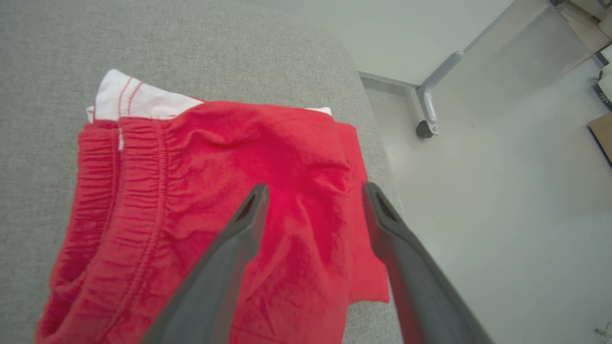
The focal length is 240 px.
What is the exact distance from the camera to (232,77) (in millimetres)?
241

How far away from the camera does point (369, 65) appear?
0.800 m

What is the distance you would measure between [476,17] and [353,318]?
2.835 feet

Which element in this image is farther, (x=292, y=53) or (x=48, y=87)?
(x=292, y=53)

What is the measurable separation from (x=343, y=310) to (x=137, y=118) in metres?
0.163

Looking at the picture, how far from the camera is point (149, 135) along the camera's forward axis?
0.125m

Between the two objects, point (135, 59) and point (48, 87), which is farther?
point (135, 59)

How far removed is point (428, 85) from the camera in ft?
2.870

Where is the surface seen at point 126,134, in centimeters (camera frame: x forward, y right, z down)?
(12.2, -9.3, -2.0)

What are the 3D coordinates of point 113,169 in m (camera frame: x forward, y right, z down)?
(0.119, -0.099, -0.001)

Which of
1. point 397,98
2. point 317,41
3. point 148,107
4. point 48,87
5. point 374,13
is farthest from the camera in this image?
point 397,98

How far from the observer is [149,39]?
0.737ft

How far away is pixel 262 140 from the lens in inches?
5.84

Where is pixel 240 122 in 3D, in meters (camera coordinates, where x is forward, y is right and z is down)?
(0.142, -0.039, -0.029)

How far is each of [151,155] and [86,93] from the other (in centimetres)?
12.0

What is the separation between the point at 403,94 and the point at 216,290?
1.053 metres

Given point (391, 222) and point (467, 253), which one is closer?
point (391, 222)

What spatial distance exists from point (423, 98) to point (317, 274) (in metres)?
0.913

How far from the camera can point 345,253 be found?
149 mm

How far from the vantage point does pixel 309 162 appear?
0.507 ft

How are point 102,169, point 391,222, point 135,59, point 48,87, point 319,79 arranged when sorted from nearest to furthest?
point 391,222 < point 102,169 < point 48,87 < point 135,59 < point 319,79

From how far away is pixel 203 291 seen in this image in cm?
6.2

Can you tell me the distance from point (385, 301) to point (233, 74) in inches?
9.96
